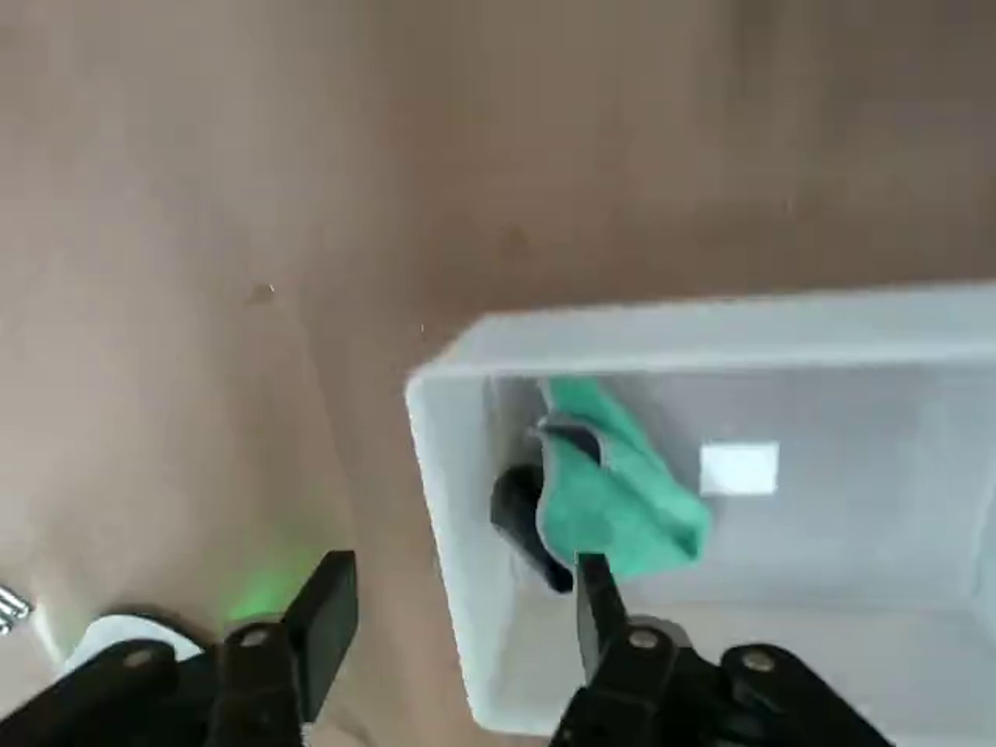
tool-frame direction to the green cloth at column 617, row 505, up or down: down
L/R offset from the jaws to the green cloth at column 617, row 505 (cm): right by 7.3
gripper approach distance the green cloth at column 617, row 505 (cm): 19.4
